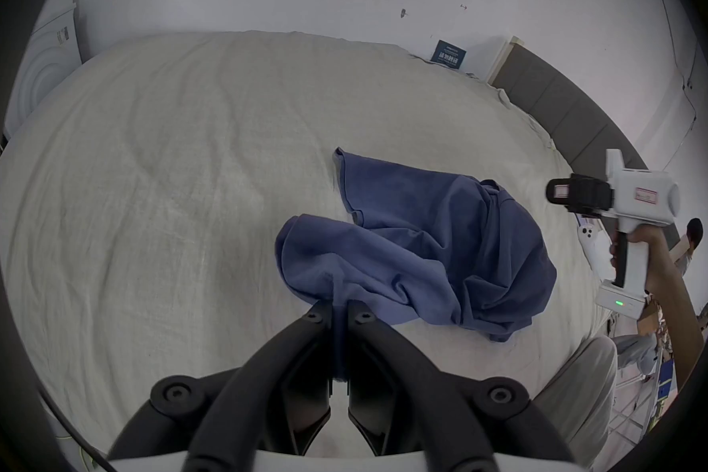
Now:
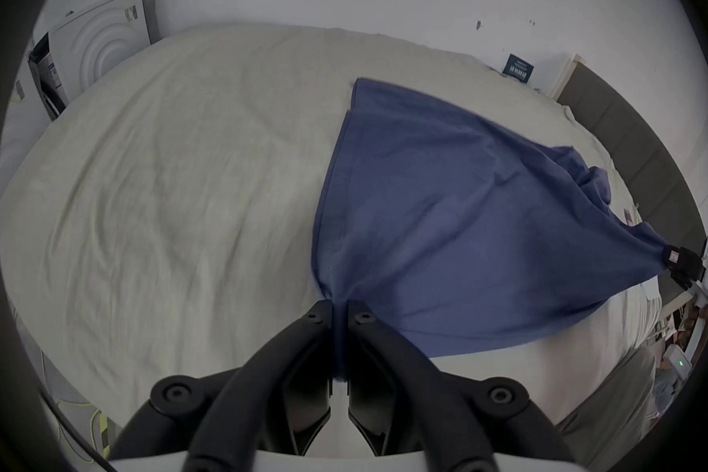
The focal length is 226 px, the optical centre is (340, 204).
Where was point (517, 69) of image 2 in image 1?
[447, 55]
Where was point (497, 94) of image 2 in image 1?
[410, 82]
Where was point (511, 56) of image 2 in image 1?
[440, 43]
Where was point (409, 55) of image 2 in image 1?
[314, 52]
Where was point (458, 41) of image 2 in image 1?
[381, 31]
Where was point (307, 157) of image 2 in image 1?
[160, 188]
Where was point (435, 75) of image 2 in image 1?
[335, 71]
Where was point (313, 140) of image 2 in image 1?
[169, 168]
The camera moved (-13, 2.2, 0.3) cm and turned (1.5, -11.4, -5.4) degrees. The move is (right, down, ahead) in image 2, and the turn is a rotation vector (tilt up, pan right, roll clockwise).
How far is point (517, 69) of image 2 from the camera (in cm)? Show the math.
Match in image 1: (447, 55)
Lens distortion: too large to triangulate
Depth by eye ≈ 77.6 cm
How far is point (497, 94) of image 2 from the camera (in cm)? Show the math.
Match in image 1: (410, 82)
Lens distortion: too large to triangulate
Depth by eye ≈ 50.8 cm
